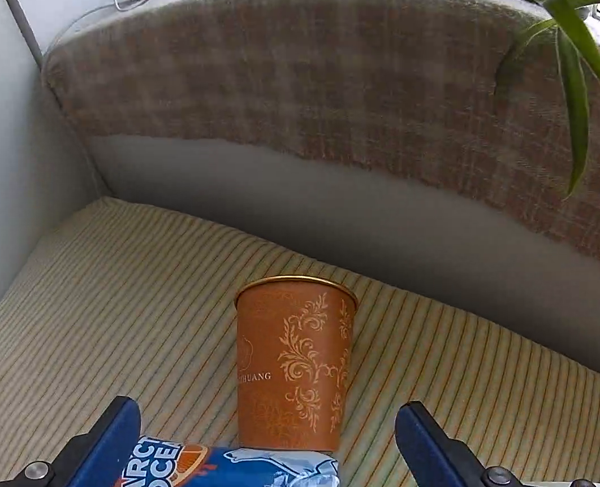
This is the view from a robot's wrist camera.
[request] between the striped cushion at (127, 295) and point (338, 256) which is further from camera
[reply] Point (338, 256) is the farther one.
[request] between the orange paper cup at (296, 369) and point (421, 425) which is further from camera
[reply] The orange paper cup at (296, 369) is the farther one.
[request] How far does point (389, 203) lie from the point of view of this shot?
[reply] It's about 24.9 cm away.
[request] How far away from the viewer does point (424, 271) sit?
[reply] I'd estimate 27.9 cm.
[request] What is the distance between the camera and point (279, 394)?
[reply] It's 14.7 cm away.
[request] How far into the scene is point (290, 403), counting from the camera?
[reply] It's 14.5 cm away.
